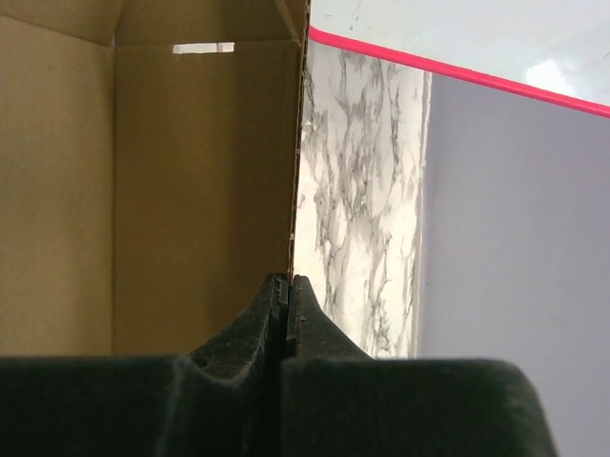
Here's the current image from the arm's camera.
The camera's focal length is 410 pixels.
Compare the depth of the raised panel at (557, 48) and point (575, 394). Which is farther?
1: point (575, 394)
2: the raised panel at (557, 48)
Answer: 1
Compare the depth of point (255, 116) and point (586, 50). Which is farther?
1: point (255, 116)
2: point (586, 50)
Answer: 2
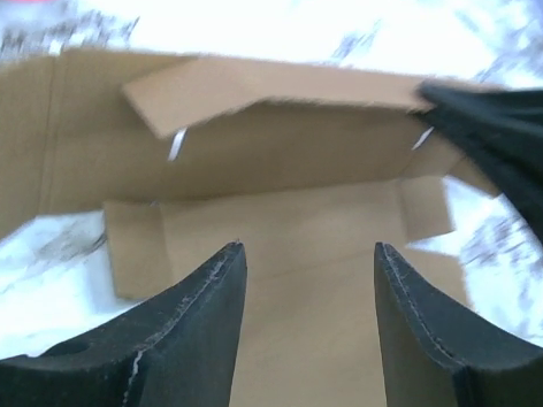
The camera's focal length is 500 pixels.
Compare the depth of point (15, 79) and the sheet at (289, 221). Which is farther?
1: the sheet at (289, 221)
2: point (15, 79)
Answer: 1
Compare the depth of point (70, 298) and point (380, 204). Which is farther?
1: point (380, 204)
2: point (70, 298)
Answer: 1
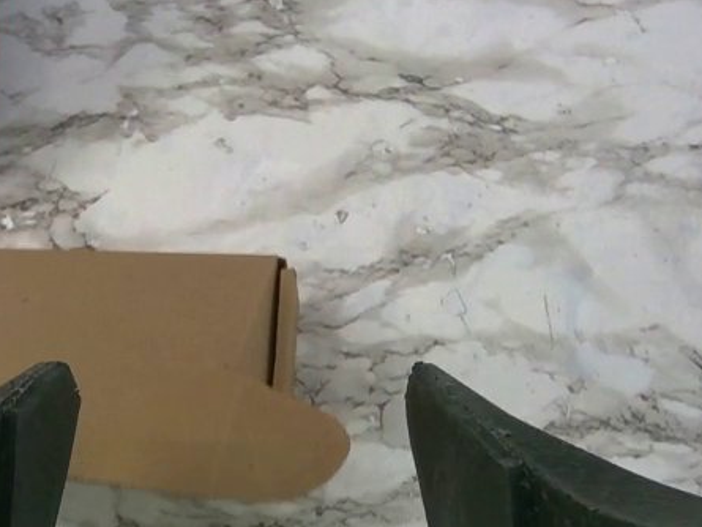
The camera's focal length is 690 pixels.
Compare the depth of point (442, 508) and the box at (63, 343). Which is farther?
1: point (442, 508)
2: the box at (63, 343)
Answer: 2
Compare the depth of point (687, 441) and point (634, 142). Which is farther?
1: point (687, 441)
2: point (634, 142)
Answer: 2
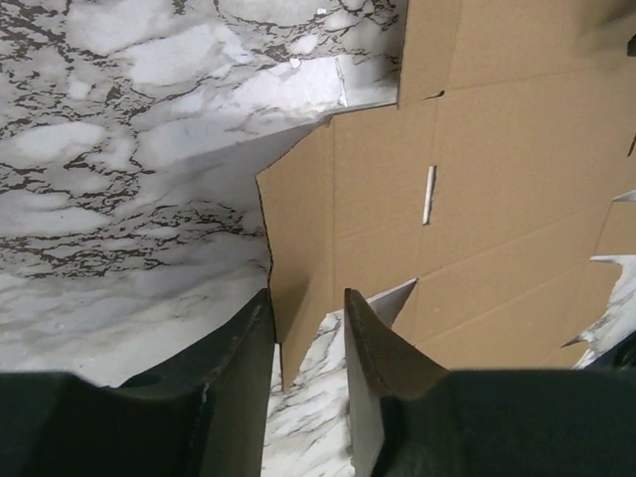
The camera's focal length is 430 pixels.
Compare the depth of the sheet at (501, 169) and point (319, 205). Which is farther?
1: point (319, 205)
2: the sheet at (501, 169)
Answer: 2
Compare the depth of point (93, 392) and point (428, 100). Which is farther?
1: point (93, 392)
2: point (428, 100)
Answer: 2
